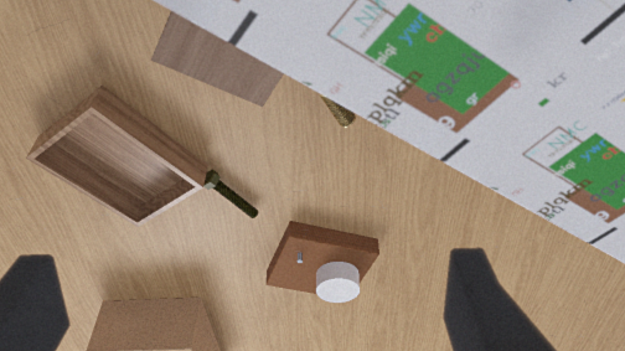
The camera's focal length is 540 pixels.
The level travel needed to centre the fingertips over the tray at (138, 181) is 216 millimetres.
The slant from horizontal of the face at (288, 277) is 0°.
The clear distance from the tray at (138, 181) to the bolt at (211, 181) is 4 millimetres.
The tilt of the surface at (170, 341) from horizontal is 90°.
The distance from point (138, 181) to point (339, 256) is 164 millimetres.
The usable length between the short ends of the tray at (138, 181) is 83 millimetres.
